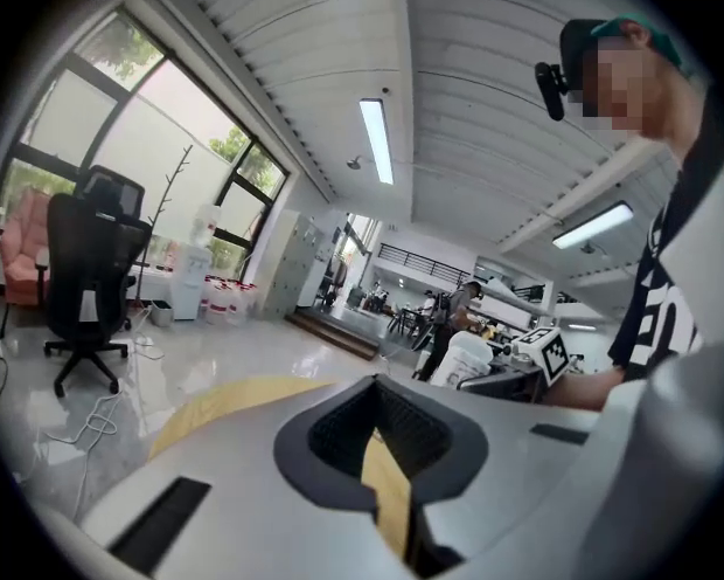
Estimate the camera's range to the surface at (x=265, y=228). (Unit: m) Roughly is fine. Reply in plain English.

It's roughly 2.8 m from the lens.

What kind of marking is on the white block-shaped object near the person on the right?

It has a black and white square pattern, like a printed fiducial marker.

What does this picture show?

It shows a fisheye view from a gripper in a bright indoor workspace, with a person in a cap close by on the right and office chairs by the windows on the left.

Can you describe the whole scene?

A gripper with dark, textured jaws is in the foreground of a large room with a glossy pale floor and a white ridged ceiling with long lights. On the left, a black office chair and a pink chair stand near tall windows, with a water dispenser farther back. A person in a cap is close on the right, and other people are working in the background.

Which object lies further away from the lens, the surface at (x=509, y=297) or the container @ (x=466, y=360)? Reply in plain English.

Farther: the surface at (x=509, y=297)

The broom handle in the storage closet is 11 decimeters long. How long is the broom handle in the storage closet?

11 decimeters

